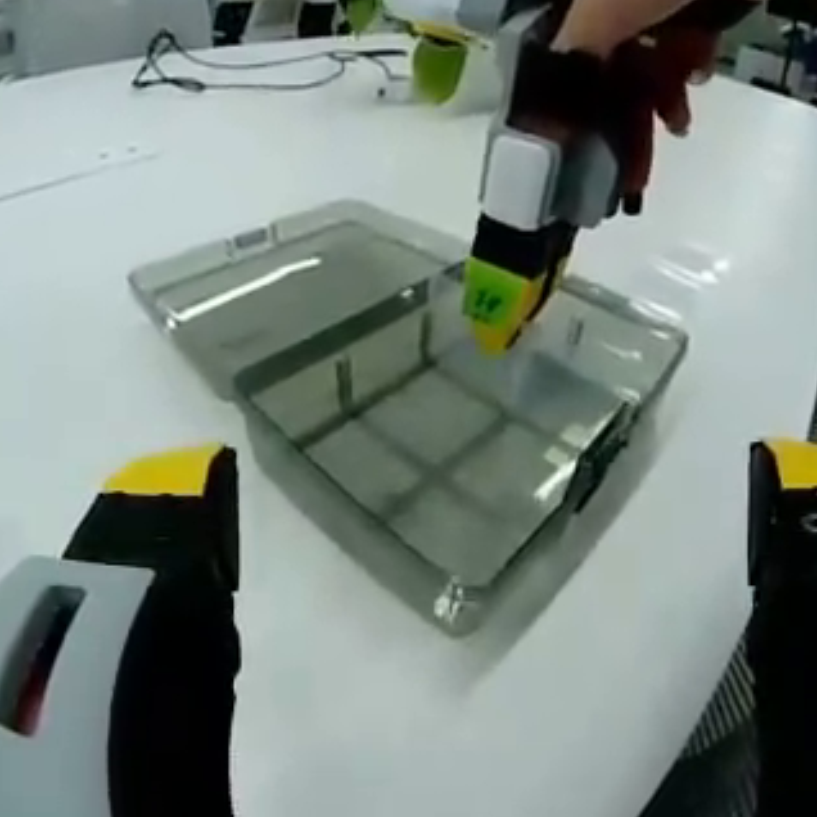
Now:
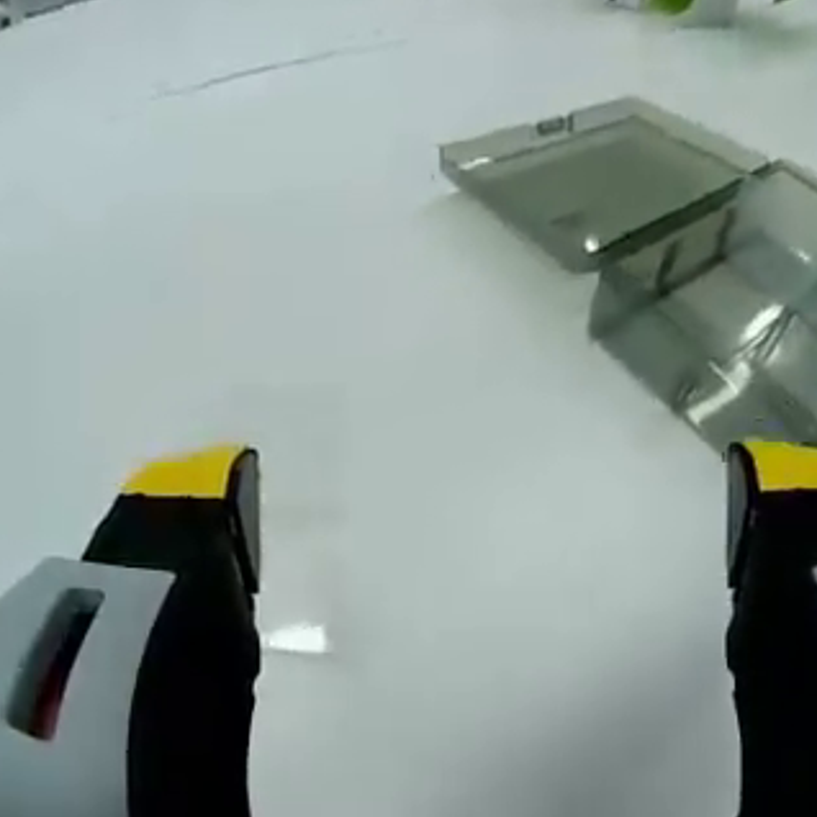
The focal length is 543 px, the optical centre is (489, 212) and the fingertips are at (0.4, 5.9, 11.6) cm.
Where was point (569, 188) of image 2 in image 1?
[254, 305]
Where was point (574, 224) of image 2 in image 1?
[241, 347]
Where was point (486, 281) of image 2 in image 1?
[167, 408]
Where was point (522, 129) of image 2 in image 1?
[218, 245]
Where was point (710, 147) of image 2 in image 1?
[423, 244]
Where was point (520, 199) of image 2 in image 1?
[198, 321]
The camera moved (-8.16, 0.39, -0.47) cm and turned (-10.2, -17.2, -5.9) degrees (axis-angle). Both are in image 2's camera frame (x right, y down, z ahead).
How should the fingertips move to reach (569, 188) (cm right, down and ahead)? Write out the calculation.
In image 1: (254, 305)
Lens distortion: too large to triangulate
Depth: about 27.6 cm
Right of the camera = (x - centre x) * depth / focal length = (569 - 489) * 27.6 / 543 = 4.1 cm
Down from the camera = (y - centre y) * depth / focal length = (188 - 212) * 27.6 / 543 = -1.2 cm
From the fingertips = (right, down, depth) - fingertips = (4.1, -1.2, 27.6) - (0.4, 5.9, 11.6) = (3.7, -7.1, 16.0) cm
Between the fingers? no
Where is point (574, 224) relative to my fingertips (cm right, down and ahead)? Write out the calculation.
In image 1: (241, 347)
Lens distortion: too large to triangulate
Depth: about 24.9 cm
Right of the camera = (x - centre x) * depth / focal length = (574 - 489) * 24.9 / 543 = 3.9 cm
Down from the camera = (y - centre y) * depth / focal length = (224 - 212) * 24.9 / 543 = 0.6 cm
From the fingertips = (right, down, depth) - fingertips = (3.9, 0.6, 24.9) - (0.4, 5.9, 11.6) = (3.5, -5.3, 13.3) cm
Between the fingers? no
